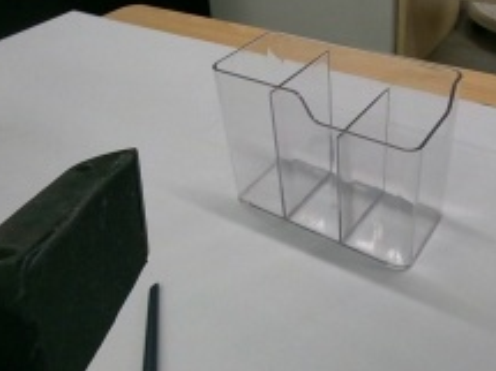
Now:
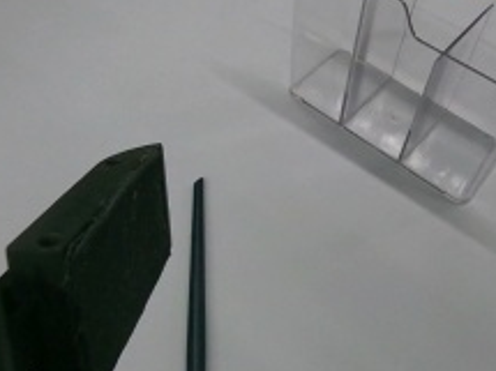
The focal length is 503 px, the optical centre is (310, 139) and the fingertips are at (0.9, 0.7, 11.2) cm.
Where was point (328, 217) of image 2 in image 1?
[277, 302]
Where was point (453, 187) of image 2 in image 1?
[391, 256]
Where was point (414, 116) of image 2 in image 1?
[337, 196]
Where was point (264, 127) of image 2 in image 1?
[216, 232]
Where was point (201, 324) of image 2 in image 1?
out of view
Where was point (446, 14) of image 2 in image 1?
[351, 106]
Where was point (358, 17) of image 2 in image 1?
[270, 117]
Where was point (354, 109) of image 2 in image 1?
[296, 203]
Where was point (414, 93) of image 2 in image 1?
[332, 173]
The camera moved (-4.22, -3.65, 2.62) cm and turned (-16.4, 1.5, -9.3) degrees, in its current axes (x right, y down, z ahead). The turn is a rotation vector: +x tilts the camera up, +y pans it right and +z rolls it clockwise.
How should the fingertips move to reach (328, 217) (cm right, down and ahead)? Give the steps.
Same point in image 1: (277, 302)
Lens distortion: small
Without the rotation = (277, 302) rotated by (16.4, -1.5, 9.3) degrees = (252, 145)
Shift in x = 252 − 328 = -76 px
Pixels from centre = 252 − 310 = -58 px
Depth = (focal length × move right − pixels from centre × move ahead) / shift = (503 × (-4.22) − (-58) × 2.62) / (-76) = (-2122.66 − (-151.96)) / (-76) = -1970.7 / (-76) = 25.9 cm
Right of the camera = (x − centre x) × depth / focal length = (328 − 310) × 25.9 / 503 = 0.9 cm
Down from the camera = (y − centre y) × depth / focal length = (217 − 139) × 25.9 / 503 = 4.0 cm
From the fingertips = (right, down, depth) − fingertips = (0.9, 4.0, 25.9) − (0.9, 0.7, 11.2) = (0.0, 3.3, 14.7) cm
Between the fingers? no
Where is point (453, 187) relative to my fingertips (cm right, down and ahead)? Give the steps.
Same point in image 1: (391, 256)
Lens distortion: small
Without the rotation = (391, 256) rotated by (16.4, -1.5, 9.3) degrees = (368, 120)
Shift in x = 368 − 453 = -85 px
Pixels from centre = 368 − 310 = 58 px
Depth = (focal length × move right − pixels from centre × move ahead) / shift = (503 × (-4.22) − 58 × 2.62) / (-85) = (-2122.66 − 151.96) / (-85) = -2274.62 / (-85) = 26.8 cm
Right of the camera = (x − centre x) × depth / focal length = (453 − 310) × 26.8 / 503 = 7.6 cm
Down from the camera = (y − centre y) × depth / focal length = (187 − 139) × 26.8 / 503 = 2.6 cm
From the fingertips = (right, down, depth) − fingertips = (7.6, 2.6, 26.8) − (0.9, 0.7, 11.2) = (6.7, 1.9, 15.6) cm
Between the fingers? no
